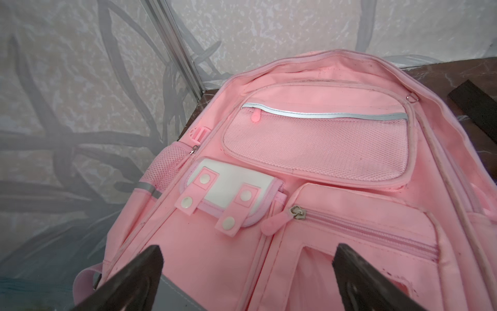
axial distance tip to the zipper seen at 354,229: 0.04m.
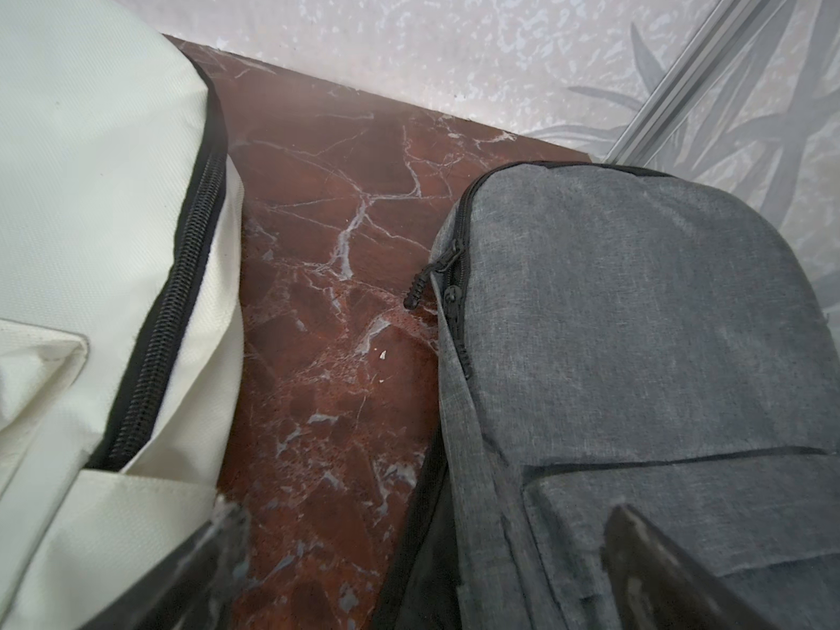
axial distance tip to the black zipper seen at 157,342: 0.05m.
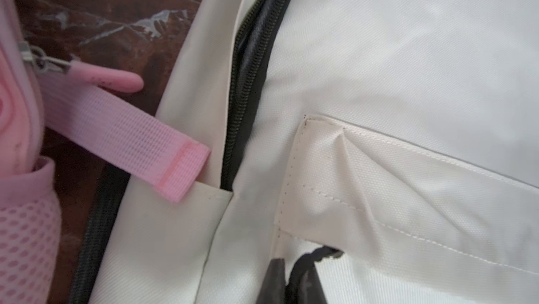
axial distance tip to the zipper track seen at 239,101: 0.05m.
